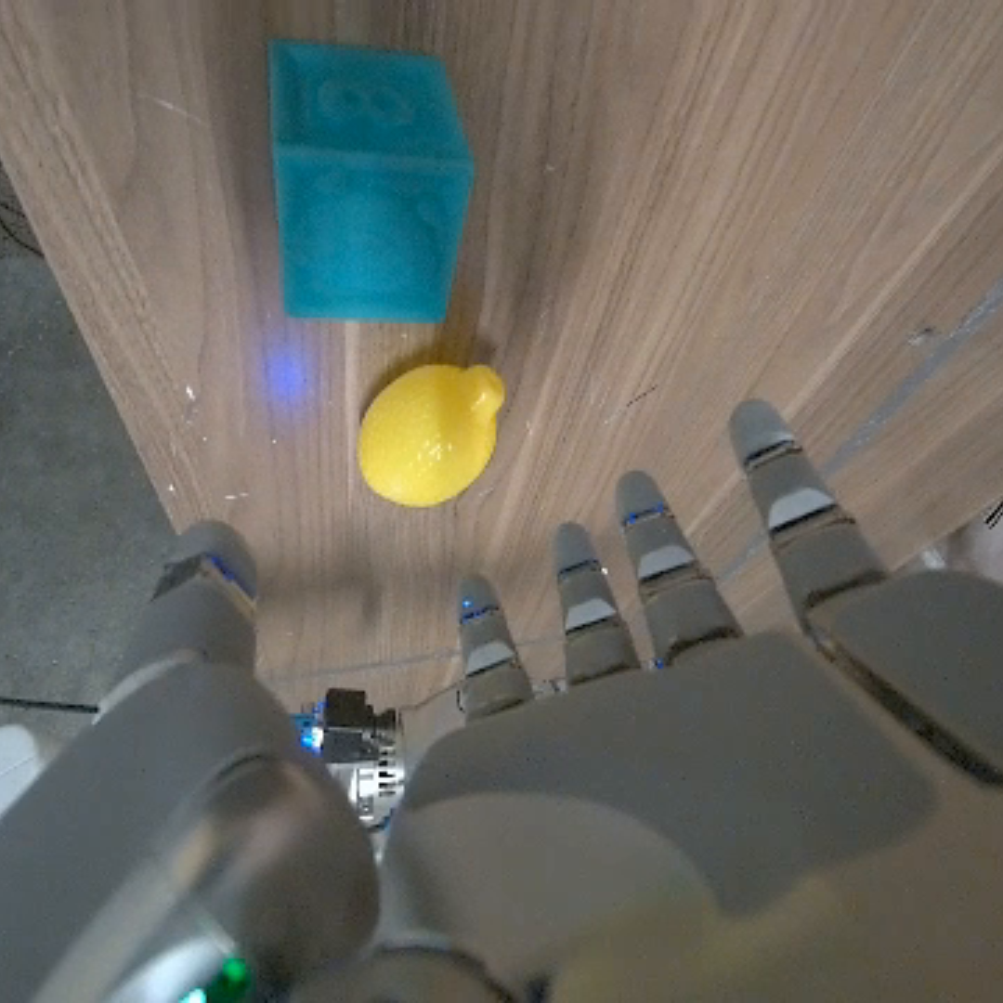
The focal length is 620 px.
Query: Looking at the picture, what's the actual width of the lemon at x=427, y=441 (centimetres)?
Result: 6.5 cm
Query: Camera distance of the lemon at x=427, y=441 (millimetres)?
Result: 289 mm
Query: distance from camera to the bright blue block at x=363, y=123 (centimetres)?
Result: 17.5 cm
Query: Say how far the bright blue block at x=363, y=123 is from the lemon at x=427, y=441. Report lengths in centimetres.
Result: 13.3 cm
